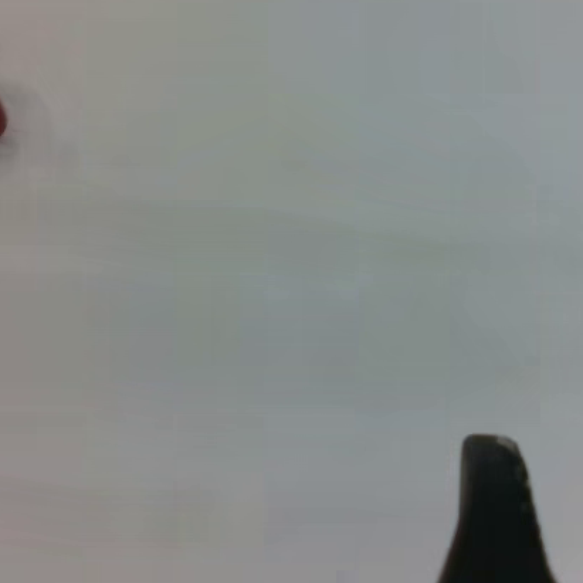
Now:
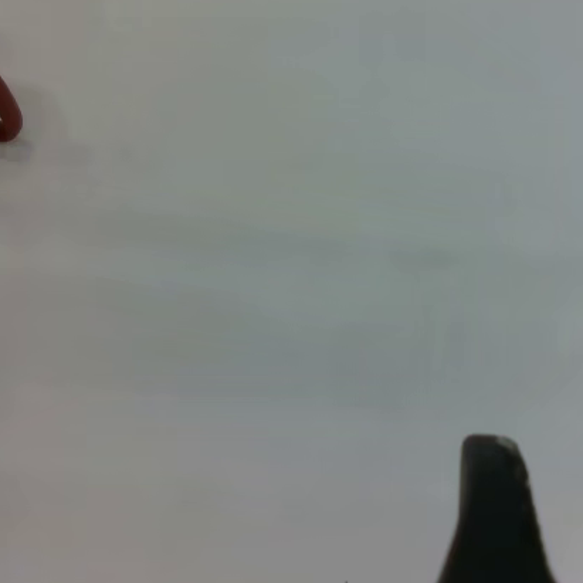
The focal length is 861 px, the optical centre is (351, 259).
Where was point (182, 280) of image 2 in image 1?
[171, 279]
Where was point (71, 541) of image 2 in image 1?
[63, 544]
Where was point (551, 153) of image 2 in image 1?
[541, 145]
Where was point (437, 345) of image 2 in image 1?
[429, 341]
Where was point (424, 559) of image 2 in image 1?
[418, 556]
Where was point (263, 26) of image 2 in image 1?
[249, 20]
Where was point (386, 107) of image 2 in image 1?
[375, 100]
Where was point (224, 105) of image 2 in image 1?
[211, 101]
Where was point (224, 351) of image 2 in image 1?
[215, 350]
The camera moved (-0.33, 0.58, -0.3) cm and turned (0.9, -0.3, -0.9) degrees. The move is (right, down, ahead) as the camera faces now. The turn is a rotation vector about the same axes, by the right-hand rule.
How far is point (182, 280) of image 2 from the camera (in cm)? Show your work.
Same point in image 1: (171, 279)
Lens distortion: small
Without the rotation = (171, 279) rotated by (-0.9, 0.3, 0.9) degrees = (175, 290)
Parallax in y = 290 - 280 = 10 px
Pixels from centre = 290 - 259 = 31 px
Depth = (focal length × move down - pixels from centre × move ahead) / parallax = (861 × 0.58 - 31 × (-0.3)) / 10 = (499.38 - (-9.3)) / 10 = 508.68 / 10 = 50.9 cm
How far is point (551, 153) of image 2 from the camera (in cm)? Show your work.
Same point in image 1: (541, 145)
Lens distortion: small
Without the rotation = (541, 145) rotated by (-0.9, 0.3, 0.9) degrees = (547, 162)
Parallax in y = 162 - 153 = 9 px, too small to triangulate
Estimated depth ≈ 59.4 cm
